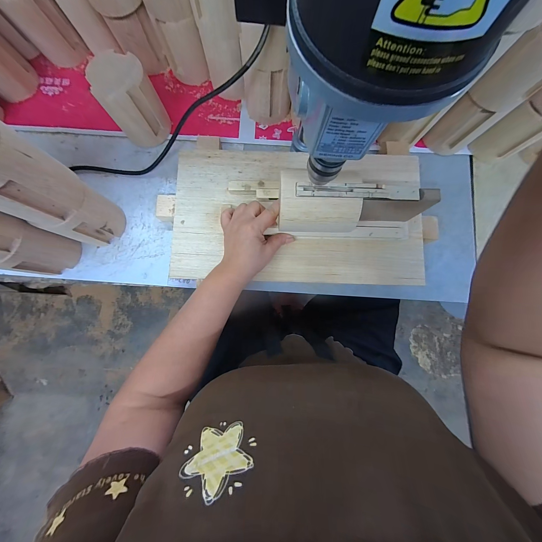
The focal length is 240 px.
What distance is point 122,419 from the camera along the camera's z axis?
0.740 ft

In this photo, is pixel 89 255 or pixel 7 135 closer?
pixel 7 135

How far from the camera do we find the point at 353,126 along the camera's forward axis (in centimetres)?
15.2

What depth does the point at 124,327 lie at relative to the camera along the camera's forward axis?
40.71 inches

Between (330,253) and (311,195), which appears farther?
(330,253)

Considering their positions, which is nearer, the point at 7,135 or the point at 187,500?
the point at 187,500

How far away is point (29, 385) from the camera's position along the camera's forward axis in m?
0.984

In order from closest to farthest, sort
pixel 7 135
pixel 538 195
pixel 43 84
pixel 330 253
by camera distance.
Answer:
1. pixel 538 195
2. pixel 7 135
3. pixel 330 253
4. pixel 43 84

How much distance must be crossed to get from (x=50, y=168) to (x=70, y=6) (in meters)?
0.322

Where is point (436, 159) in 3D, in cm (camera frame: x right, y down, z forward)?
(29.5, -20.1, 42.2)

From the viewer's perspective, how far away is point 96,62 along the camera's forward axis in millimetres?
315

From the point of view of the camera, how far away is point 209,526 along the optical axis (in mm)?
134

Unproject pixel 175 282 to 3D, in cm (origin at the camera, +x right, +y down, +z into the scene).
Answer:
(-15.5, 1.8, 38.1)

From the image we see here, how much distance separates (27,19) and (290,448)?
0.674 metres

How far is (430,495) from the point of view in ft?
0.481

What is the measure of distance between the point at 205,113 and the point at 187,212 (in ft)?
0.652

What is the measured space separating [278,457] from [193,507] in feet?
0.189

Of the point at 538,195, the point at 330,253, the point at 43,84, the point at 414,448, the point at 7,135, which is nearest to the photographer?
the point at 538,195

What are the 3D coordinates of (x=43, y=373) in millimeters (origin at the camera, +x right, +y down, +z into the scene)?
(-981, 437, 1003)

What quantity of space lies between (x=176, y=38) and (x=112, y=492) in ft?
1.799

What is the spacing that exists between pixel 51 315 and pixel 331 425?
1.332m

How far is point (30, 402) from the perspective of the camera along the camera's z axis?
38.15 inches

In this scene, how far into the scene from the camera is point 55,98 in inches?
16.41
